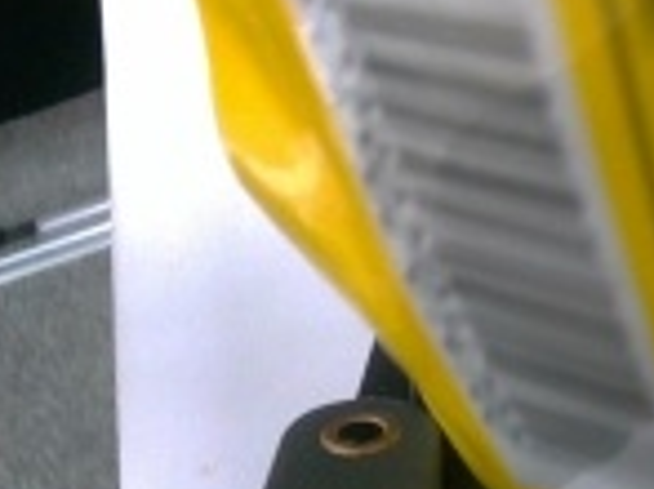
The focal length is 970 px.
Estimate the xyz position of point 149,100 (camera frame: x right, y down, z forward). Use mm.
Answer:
(-50, -43, 304)

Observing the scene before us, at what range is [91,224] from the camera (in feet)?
4.318

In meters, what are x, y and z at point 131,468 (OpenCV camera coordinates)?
(-0.040, 0.048, 0.219)

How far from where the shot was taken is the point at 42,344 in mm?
1212

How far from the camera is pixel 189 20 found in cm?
32.4

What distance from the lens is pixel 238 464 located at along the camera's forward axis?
210 millimetres

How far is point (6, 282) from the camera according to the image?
1291mm

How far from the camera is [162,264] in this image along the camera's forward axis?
257mm

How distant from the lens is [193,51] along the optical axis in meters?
0.313

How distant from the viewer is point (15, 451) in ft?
3.710

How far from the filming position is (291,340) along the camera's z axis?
227 mm
